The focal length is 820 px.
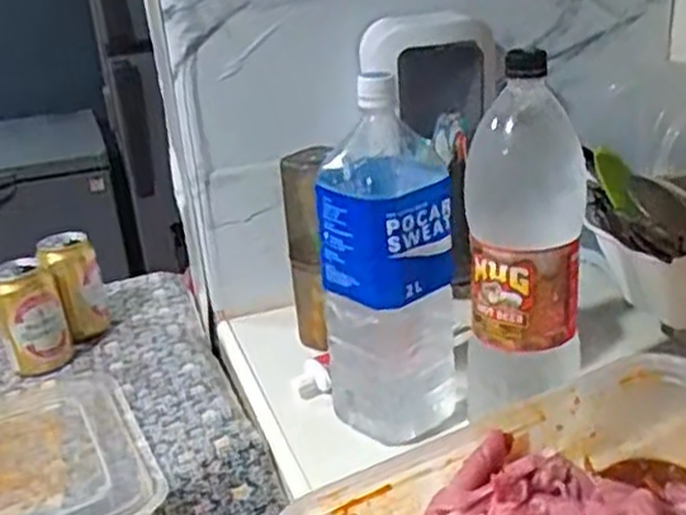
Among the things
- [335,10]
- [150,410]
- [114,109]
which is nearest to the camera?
[150,410]

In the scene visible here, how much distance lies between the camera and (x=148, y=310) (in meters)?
1.006

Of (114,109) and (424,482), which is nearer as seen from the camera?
(424,482)

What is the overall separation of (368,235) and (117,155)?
162.2 cm

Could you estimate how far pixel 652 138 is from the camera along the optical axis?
85.6cm

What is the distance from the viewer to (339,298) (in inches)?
27.33

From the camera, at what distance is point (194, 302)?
1.078 metres

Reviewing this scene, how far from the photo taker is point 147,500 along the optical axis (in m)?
0.654

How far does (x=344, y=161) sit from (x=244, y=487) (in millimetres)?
287

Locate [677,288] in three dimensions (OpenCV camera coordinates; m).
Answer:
(0.314, 0.029, 0.756)

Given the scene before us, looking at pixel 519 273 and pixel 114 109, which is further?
pixel 114 109

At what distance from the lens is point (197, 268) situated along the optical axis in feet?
3.467

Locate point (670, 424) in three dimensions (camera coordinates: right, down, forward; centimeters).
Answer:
(26.6, 13.6, 65.5)

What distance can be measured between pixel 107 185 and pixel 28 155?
0.652ft

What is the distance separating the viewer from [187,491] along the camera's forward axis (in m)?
0.687

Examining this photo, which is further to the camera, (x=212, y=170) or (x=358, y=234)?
(x=212, y=170)

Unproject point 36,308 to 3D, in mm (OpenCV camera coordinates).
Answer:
(-321, 54, 880)

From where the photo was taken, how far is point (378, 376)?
2.337 feet

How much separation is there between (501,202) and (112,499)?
0.386 meters

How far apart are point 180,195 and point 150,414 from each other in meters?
0.351

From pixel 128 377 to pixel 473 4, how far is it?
0.555 meters

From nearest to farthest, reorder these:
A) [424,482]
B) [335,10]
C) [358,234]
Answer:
[424,482] → [358,234] → [335,10]

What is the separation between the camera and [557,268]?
23.55 inches
